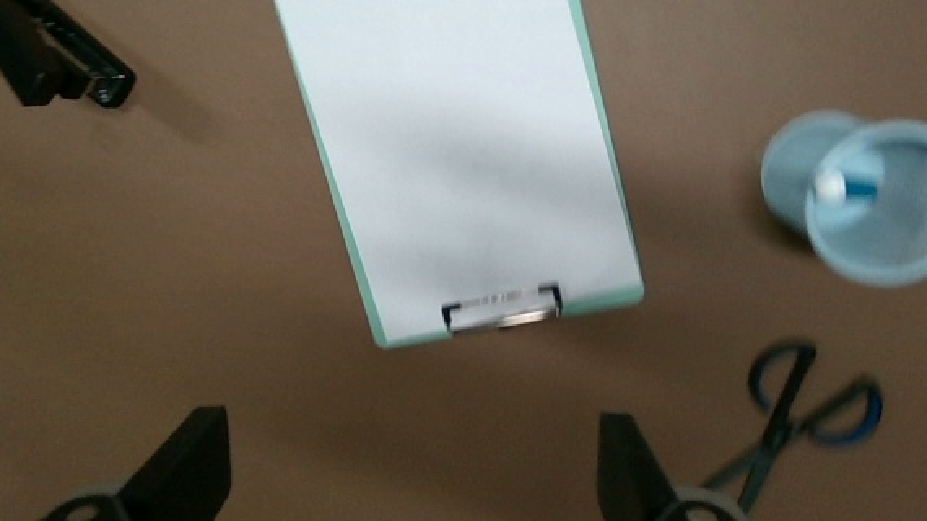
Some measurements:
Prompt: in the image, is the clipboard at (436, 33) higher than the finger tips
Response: yes

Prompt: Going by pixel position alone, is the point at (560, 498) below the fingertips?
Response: yes

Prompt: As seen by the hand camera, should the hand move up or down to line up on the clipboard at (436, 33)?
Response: up

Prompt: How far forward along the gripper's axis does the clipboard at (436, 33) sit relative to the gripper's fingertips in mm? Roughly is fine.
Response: about 325 mm

